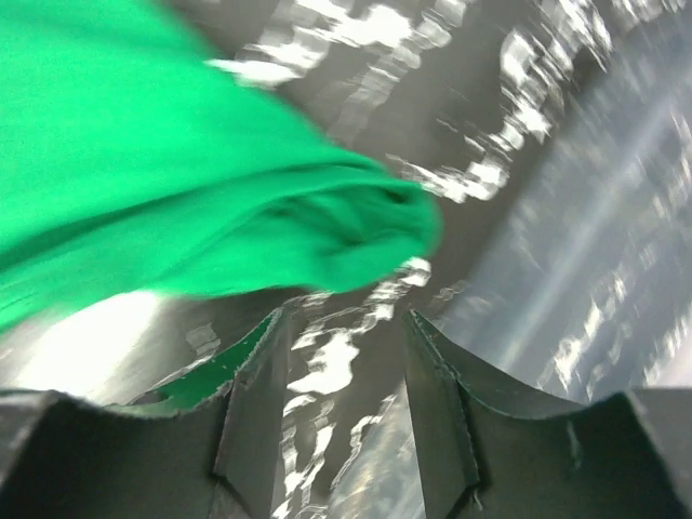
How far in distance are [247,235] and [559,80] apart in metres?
0.22

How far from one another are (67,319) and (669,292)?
16.70 inches

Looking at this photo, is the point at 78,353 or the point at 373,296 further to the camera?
the point at 373,296

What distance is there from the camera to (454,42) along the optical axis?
24.3cm

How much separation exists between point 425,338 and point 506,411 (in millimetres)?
50

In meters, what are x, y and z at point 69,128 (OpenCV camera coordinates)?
(-0.108, -0.052, 0.161)

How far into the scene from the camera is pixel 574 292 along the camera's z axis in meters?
0.31

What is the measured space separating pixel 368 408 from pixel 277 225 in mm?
135

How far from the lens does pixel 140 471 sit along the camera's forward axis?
0.05 m

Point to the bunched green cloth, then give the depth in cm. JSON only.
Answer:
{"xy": [215, 185], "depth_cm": 18.5}

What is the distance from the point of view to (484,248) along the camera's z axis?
10.87 inches

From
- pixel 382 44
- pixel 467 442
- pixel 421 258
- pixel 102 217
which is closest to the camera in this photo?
pixel 467 442

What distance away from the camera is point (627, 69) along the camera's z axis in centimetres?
28.8

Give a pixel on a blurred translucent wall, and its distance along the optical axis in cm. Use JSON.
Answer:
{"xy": [606, 215], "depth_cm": 30.6}

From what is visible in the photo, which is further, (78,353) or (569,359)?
(569,359)

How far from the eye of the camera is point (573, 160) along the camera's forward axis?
0.29 meters

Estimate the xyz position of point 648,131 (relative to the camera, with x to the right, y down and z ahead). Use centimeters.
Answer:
(21.6, -9.6, 30.4)

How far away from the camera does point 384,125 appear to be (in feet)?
0.78

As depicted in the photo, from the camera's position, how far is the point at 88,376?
21.1 cm
